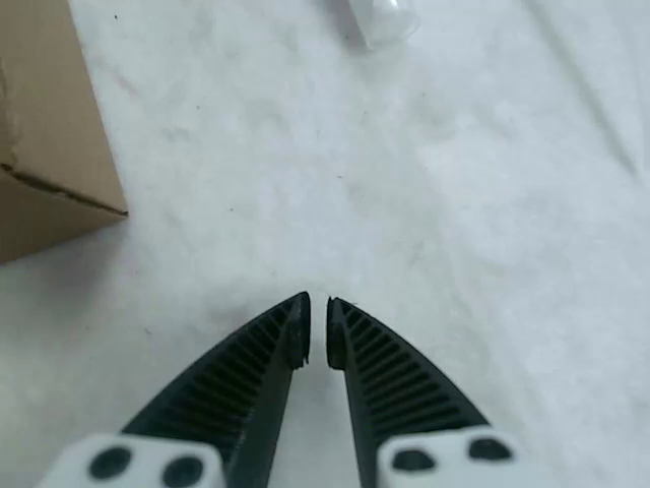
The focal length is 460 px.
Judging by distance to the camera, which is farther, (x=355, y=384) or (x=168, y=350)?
(x=168, y=350)

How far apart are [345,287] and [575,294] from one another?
0.308 feet

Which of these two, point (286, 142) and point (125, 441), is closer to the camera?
point (125, 441)

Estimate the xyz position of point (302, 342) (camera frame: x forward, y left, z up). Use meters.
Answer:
(0.128, 0.009, -0.027)

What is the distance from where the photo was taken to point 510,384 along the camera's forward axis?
0.183 metres

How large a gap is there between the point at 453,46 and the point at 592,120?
6.9 cm

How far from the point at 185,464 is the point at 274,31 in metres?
0.181

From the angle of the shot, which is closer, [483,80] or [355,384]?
[355,384]

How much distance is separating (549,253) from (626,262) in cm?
3.1

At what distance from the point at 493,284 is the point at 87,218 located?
15.4 cm

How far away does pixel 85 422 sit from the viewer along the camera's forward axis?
0.174 metres

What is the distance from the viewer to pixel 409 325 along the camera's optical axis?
183mm

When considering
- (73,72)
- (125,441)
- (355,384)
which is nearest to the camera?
(125,441)

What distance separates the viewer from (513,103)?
0.199m

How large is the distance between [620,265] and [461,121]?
0.291 ft

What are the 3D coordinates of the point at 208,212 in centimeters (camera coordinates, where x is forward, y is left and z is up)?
(18.8, 5.1, 1.3)

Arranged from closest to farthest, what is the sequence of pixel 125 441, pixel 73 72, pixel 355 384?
1. pixel 125 441
2. pixel 355 384
3. pixel 73 72

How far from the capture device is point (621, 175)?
7.61 inches

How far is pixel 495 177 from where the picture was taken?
19.5cm

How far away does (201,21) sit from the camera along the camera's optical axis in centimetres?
20.1

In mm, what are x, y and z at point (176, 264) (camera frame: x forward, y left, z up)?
(184, 63, -8)

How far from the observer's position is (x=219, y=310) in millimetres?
181

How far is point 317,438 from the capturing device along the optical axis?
17.6 centimetres
